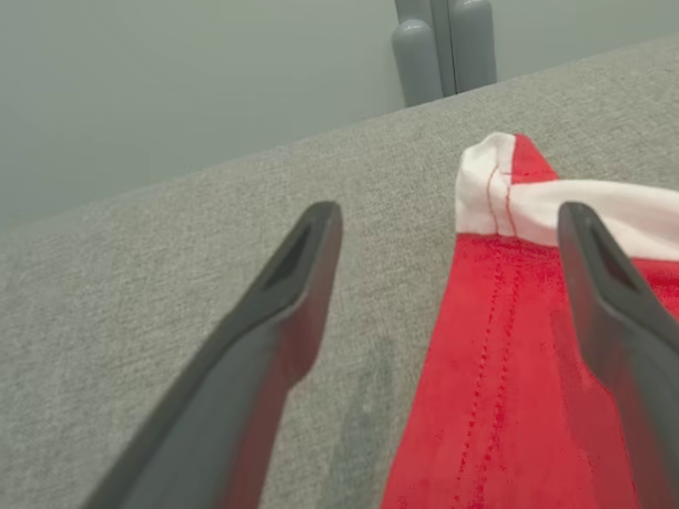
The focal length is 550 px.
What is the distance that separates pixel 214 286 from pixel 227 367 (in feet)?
0.352

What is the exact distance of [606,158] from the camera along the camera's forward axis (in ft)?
0.570

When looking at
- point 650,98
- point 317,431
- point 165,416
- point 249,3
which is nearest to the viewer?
point 165,416

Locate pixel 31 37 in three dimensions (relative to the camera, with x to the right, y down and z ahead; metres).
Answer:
(-0.231, -0.165, 0.428)

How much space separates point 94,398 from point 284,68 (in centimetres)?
37.5

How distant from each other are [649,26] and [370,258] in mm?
513

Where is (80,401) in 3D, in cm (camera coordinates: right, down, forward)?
(-7.0, 4.0, 16.5)

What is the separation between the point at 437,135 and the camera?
8.13 inches

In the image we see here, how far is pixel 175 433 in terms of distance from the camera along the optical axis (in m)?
0.070

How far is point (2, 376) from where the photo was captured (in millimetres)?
179

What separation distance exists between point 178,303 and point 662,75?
20.3cm

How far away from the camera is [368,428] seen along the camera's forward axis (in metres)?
0.136

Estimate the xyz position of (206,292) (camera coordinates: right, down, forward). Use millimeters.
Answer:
(-40, 11, 180)

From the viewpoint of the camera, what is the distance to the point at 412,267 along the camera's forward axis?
16.5 centimetres

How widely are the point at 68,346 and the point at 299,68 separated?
1.177 ft

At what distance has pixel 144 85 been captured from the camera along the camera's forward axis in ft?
1.546

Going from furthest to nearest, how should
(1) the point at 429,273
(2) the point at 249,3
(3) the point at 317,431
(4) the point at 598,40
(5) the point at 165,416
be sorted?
(4) the point at 598,40 > (2) the point at 249,3 > (1) the point at 429,273 > (3) the point at 317,431 > (5) the point at 165,416

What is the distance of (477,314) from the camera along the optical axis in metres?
0.146

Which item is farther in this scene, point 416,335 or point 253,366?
point 416,335

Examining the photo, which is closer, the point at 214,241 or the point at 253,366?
the point at 253,366

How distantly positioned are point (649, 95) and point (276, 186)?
15.1 cm

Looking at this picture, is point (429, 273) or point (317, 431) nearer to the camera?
point (317, 431)

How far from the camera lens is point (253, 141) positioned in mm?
530
